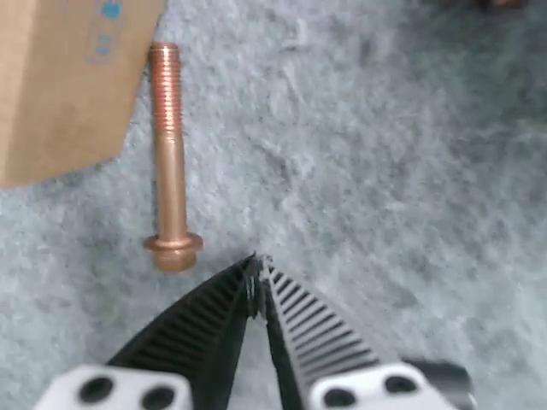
Range to the spot at pixel [78, 381]?
Options: 4.4 centimeters | 7.1 centimeters | 1.7 centimeters | 2.7 centimeters
Answer: 7.1 centimeters
Guess how far the spot at pixel [518, 172] is from the lens.
Options: 3.7 centimeters | 11.6 centimeters | 6.6 centimeters
Answer: 11.6 centimeters
Distance from camera to the spot at pixel [314, 375]: does it exceed 16 centimeters?
Options: No | Yes
Answer: No
What's the depth to the spot at pixel [274, 144]?
Options: 7.3 centimeters | 12.7 centimeters
Answer: 12.7 centimeters
Is it the spot at pixel [508, 124] or the spot at pixel [195, 258] that's farther from the camera?
Options: the spot at pixel [508, 124] | the spot at pixel [195, 258]
Answer: the spot at pixel [195, 258]
From this vantage point, how far off is the spot at pixel [177, 52]?
Options: 19.6 centimeters | 12.0 centimeters | 32.0 centimeters | 52.1 centimeters
Answer: 12.0 centimeters
The spot at pixel [78, 381] is how far from the spot at pixel [274, 144]?
Options: 16.2 centimeters | 31.0 centimeters | 8.5 centimeters
Answer: 8.5 centimeters
